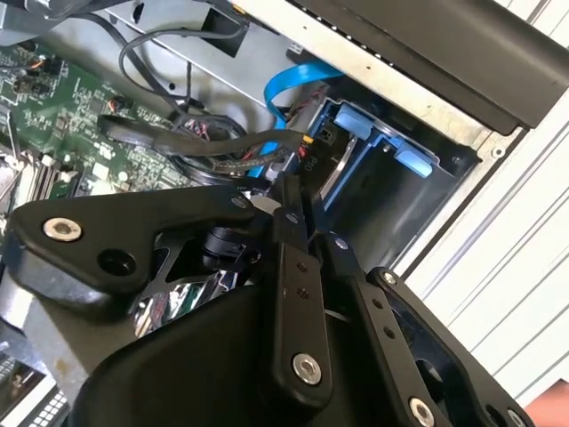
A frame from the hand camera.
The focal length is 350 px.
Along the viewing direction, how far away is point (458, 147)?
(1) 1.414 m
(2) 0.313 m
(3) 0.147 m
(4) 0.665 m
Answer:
3
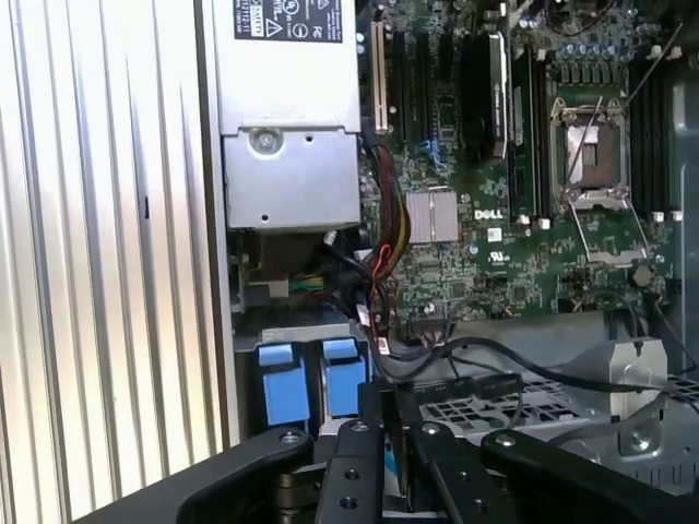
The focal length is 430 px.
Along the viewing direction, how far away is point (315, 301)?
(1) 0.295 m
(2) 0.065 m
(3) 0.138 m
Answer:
1
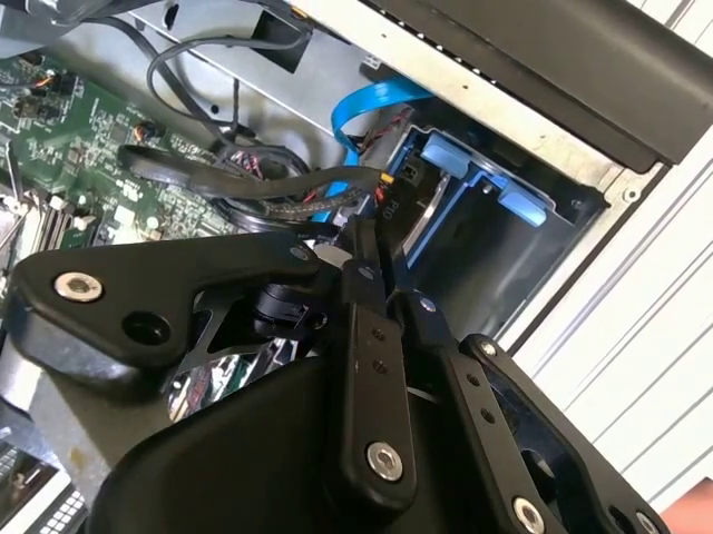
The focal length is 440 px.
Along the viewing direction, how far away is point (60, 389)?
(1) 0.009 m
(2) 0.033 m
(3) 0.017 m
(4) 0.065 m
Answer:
4
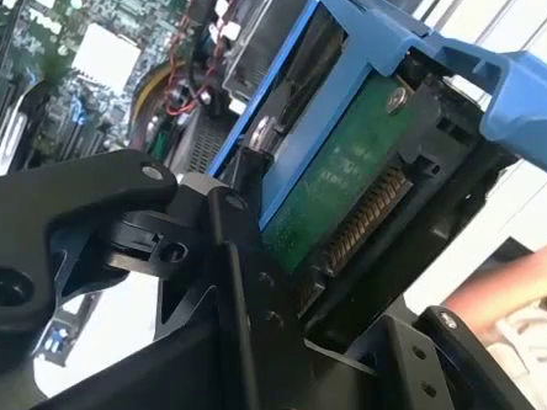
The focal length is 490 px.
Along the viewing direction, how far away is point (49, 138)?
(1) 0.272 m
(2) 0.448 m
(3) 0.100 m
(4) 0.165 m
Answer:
2
